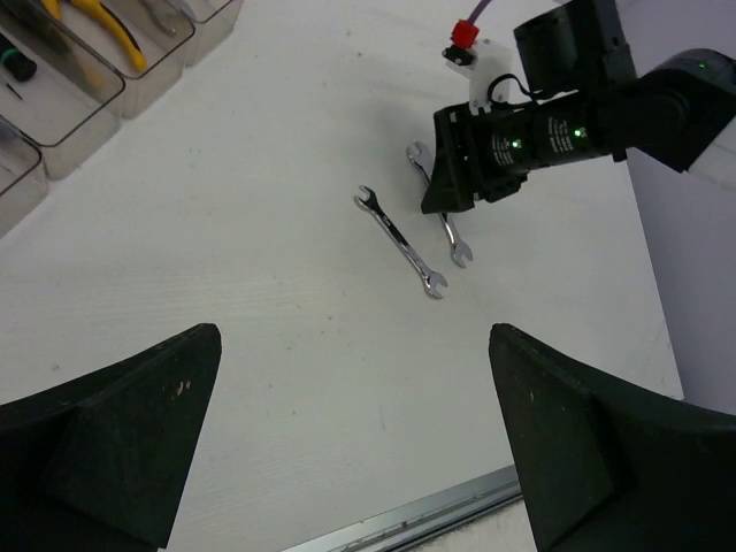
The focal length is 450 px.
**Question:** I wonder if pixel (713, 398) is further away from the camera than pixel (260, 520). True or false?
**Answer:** true

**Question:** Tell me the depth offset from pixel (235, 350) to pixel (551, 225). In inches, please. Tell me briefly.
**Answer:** by 9.7 inches

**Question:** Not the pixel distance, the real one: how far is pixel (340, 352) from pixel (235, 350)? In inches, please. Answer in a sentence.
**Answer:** It's about 3.9 inches.

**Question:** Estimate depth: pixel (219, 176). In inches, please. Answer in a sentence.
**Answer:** It's about 15.7 inches away.

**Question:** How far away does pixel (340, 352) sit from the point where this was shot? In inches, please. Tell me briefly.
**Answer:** Looks like 16.7 inches.

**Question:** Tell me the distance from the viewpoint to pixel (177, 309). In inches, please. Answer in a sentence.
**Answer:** It's about 14.2 inches away.

